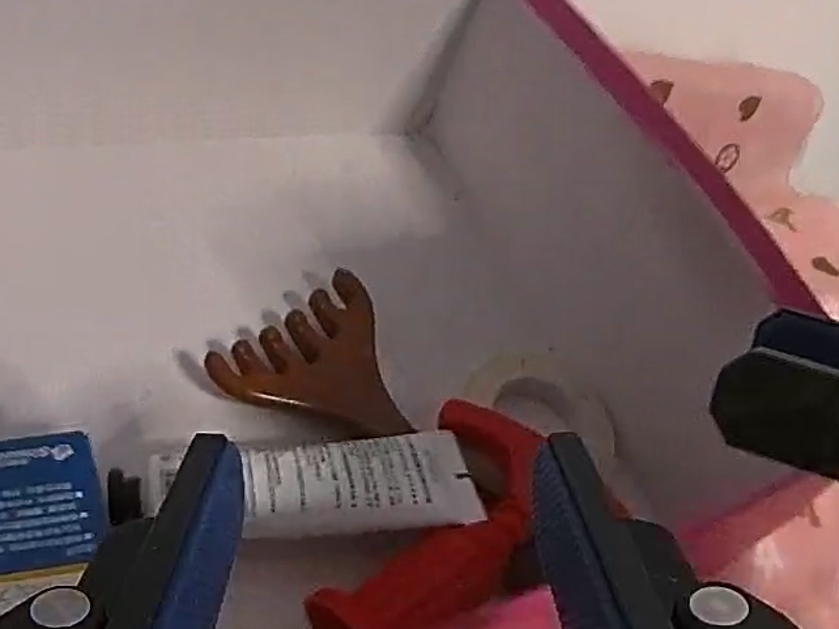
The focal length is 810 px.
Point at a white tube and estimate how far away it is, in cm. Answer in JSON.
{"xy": [346, 480], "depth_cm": 20.2}
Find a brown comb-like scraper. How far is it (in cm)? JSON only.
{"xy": [307, 362], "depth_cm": 25.8}
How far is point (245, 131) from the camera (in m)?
0.330
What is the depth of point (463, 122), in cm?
34.1
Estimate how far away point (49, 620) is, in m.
0.074
